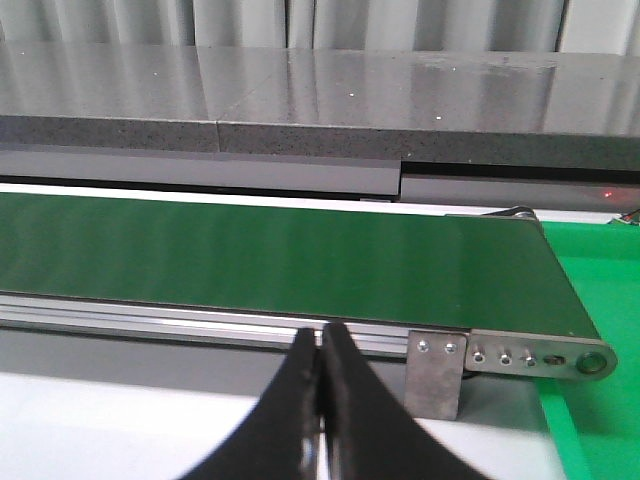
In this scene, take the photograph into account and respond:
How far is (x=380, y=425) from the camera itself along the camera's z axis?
0.241ft

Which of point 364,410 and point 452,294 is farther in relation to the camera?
point 452,294

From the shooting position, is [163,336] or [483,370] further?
[163,336]

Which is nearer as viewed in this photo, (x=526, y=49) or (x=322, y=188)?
(x=322, y=188)

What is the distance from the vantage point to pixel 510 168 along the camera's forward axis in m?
0.575

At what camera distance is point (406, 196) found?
0.611m

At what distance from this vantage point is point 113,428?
317 mm

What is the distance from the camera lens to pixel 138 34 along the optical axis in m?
1.186

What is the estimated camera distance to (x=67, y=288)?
331 millimetres

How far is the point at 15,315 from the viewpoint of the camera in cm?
33.2

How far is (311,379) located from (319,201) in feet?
1.736

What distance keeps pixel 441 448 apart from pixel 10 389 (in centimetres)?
37.4

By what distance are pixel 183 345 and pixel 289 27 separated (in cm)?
90.6

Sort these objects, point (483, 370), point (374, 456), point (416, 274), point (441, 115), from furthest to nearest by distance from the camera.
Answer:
point (441, 115)
point (416, 274)
point (483, 370)
point (374, 456)

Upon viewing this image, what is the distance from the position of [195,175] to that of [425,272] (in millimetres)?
392

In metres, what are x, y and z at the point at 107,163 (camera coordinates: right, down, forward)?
(-0.285, -0.087, 0.650)

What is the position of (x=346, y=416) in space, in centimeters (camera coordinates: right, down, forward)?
(0.4, 2.9, 7.7)

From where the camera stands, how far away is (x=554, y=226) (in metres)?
0.480

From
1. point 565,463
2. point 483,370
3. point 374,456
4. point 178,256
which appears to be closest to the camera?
point 374,456

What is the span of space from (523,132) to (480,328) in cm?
32.7

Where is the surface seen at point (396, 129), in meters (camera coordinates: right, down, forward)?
(0.083, -0.114, 0.556)

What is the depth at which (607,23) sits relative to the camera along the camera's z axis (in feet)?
3.236

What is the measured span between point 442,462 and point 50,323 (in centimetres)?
33.6
